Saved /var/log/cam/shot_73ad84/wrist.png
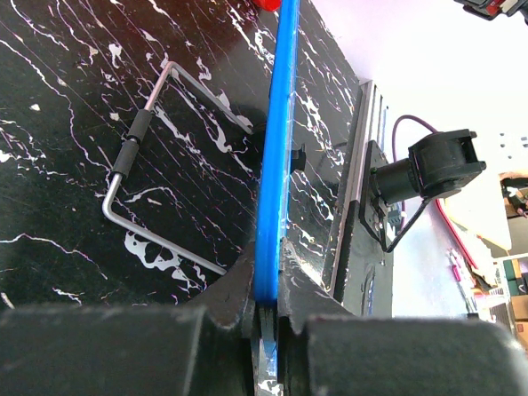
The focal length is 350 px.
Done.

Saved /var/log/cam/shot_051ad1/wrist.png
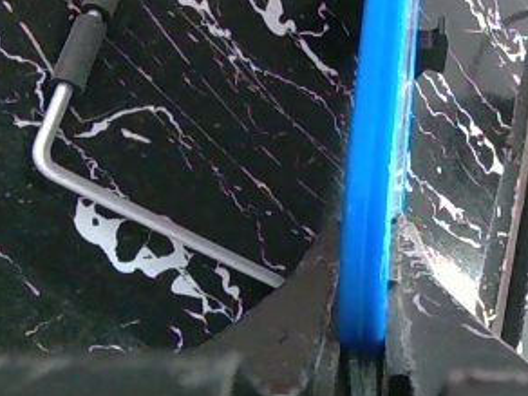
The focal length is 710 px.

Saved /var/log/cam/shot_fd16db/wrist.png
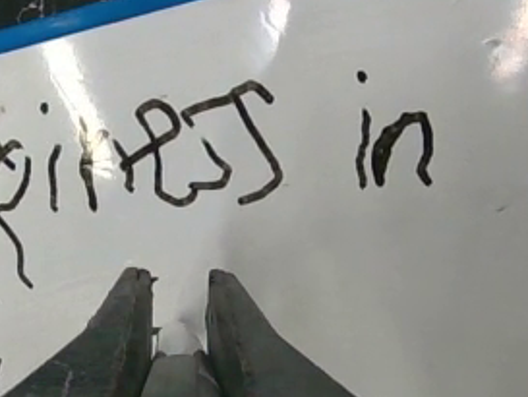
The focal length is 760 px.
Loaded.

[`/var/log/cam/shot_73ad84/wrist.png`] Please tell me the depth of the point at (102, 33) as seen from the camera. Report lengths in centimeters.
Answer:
26.0
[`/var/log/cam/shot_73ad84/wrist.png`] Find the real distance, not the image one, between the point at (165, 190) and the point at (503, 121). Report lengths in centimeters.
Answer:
79.8
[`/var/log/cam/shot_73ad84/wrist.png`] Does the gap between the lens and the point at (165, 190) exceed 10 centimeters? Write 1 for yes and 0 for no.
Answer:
1
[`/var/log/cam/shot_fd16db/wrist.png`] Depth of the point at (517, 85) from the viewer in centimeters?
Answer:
17.9
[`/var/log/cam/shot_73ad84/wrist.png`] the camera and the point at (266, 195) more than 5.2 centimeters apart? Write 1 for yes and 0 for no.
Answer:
1
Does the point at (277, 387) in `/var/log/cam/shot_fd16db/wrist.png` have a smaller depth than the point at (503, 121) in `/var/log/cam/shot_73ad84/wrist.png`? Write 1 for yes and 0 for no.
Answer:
1
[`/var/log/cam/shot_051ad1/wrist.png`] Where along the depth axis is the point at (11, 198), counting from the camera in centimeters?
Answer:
21.9
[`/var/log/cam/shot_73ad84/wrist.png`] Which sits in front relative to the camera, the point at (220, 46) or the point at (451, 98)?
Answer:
point at (220, 46)
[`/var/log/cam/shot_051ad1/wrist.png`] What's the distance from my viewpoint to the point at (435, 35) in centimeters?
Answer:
34.9
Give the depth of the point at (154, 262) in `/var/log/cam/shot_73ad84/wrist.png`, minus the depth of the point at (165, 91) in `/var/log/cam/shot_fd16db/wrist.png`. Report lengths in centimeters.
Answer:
4.1
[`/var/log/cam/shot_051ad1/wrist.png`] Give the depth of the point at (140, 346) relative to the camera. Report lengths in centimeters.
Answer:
23.5
